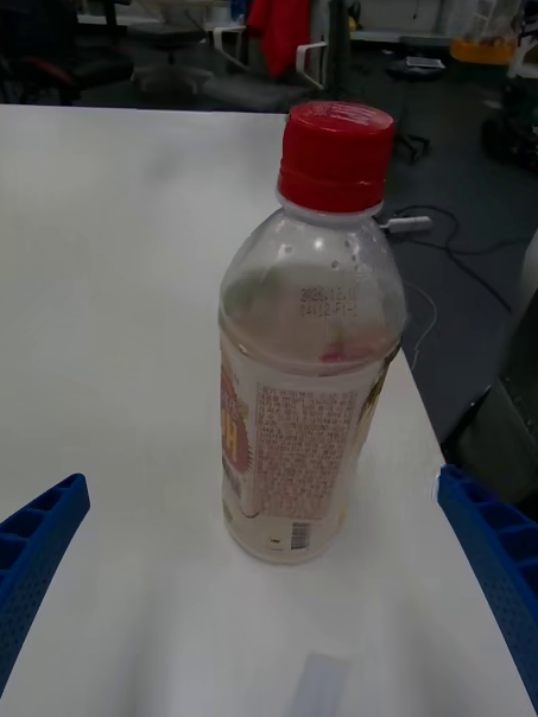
<question>What's the spatial distance between pixel <64, 211> and pixel <449, 74>? Measure in centimetres.</question>
<answer>509.3 centimeters</answer>
<question>Depth reading at pixel <318, 378>? Measure in centimetres.</question>
<answer>15.2 centimeters</answer>
<question>Pixel <345, 217> vs pixel <455, 99>, which is nearer the lens?</question>
<answer>pixel <345, 217></answer>
<question>What's the distance from my viewpoint to pixel <64, 211>? Measure in centimetres.</question>
<answer>50.7 centimeters</answer>
<question>Along the viewing direction, how far away is pixel <113, 328>? Measure in centimetres.</question>
<answer>37.1 centimeters</answer>
<question>Between pixel <236, 133> and pixel <455, 99>, what's the distance? Measure in centimetres.</question>
<answer>430.2 centimeters</answer>
